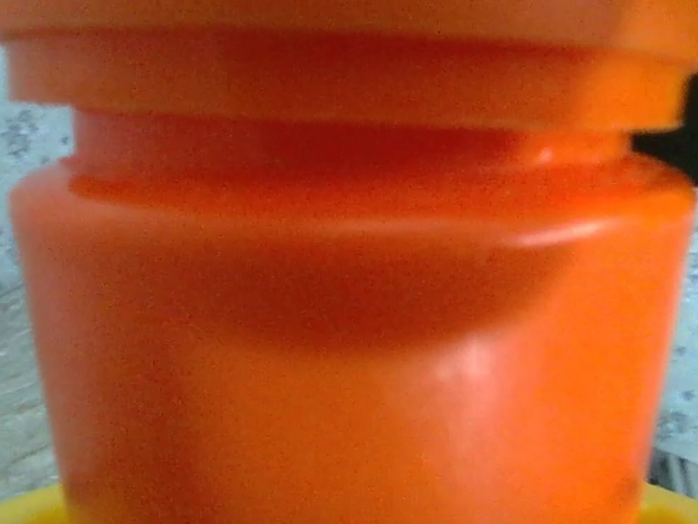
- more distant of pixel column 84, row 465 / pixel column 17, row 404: pixel column 17, row 404
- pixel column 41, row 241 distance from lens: 46 mm
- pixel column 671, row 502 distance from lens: 69 mm
